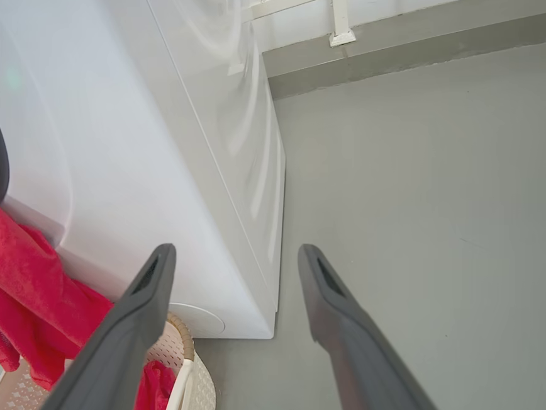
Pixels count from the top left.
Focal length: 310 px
Question: How far do you reckon the surface at 224,157 is from the surface at 506,35?
A: 386 mm
B: 602 mm
C: 937 mm
D: 248 mm
Answer: C

Question: Please compare the surface at 506,35 and the surface at 5,338 and say which is nearer to the camera.
A: the surface at 506,35
B: the surface at 5,338
Answer: B

Question: Length of the straight line joining the surface at 504,144 and the surface at 5,338?
A: 827 mm
B: 2425 mm
C: 1416 mm
Answer: A

Question: how far away is the surface at 224,157 from the camera in this shot
A: 309 mm
B: 188 mm
Answer: A

Question: Estimate how far from the lens the surface at 300,70 is.
A: 692 mm
B: 980 mm
Answer: B

Question: Camera-to-surface at 339,92 range?
A: 2678 mm
B: 4460 mm
C: 1608 mm
D: 966 mm
Answer: D

Question: In this picture, how far from the camera is the surface at 504,144?
A: 638 mm
B: 351 mm
C: 106 mm
D: 193 mm
Answer: A

